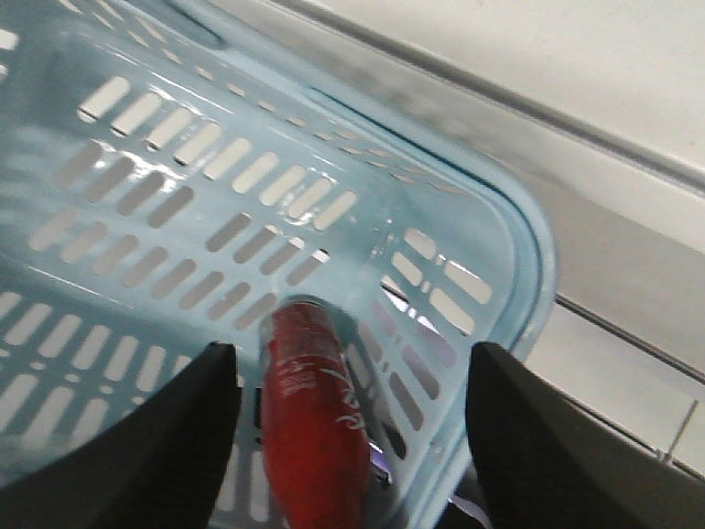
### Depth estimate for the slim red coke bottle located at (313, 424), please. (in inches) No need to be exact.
I'd say 10in.

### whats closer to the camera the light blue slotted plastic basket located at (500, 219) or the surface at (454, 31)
Should be the light blue slotted plastic basket located at (500, 219).

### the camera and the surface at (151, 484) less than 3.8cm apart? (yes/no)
no

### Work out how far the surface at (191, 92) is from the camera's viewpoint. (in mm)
Somewhere near 335mm.

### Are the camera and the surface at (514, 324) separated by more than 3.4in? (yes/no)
yes

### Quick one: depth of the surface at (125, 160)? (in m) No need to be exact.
It's roughly 0.34m from the lens.

